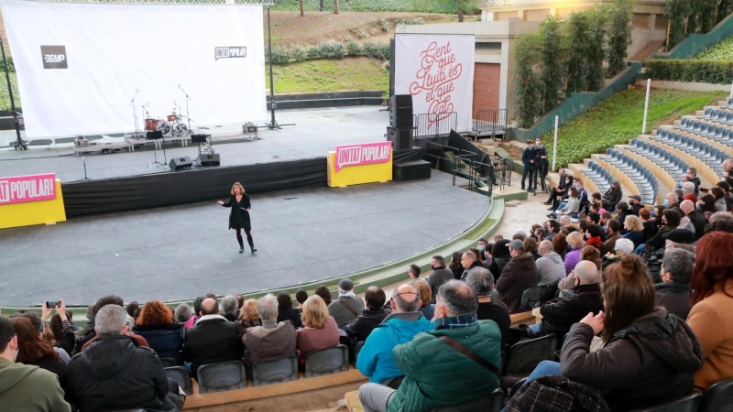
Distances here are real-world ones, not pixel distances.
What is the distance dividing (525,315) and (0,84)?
98.0ft

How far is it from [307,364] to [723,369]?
11.1ft

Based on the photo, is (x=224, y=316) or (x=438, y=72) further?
(x=438, y=72)

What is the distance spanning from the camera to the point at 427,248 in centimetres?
1112

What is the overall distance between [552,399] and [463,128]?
1757 centimetres

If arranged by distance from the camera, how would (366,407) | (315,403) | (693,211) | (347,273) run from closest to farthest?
(366,407) → (315,403) → (693,211) → (347,273)

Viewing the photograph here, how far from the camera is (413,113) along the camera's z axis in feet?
59.2

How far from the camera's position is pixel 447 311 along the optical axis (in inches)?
122

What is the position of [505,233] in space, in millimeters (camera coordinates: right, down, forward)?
(3055, 595, 12938)

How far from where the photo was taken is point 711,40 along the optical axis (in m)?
22.1

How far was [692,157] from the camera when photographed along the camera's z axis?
13.6m

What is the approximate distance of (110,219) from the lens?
12.8 m

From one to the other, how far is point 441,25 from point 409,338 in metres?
24.1

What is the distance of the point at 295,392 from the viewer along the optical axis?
556cm

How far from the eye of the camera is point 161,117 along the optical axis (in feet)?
62.9

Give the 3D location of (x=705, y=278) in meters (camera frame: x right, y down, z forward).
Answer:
(1.86, 0.40, 3.22)

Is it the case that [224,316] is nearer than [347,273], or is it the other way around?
[224,316]

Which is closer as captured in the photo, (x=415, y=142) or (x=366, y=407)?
(x=366, y=407)

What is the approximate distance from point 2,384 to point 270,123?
20.7 meters

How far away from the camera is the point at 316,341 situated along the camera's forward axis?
17.7 ft

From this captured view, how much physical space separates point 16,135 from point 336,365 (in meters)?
18.3

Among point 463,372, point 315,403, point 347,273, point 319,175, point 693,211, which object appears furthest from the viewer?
point 319,175

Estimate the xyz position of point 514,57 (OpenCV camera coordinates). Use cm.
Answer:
(517, -520, 2055)
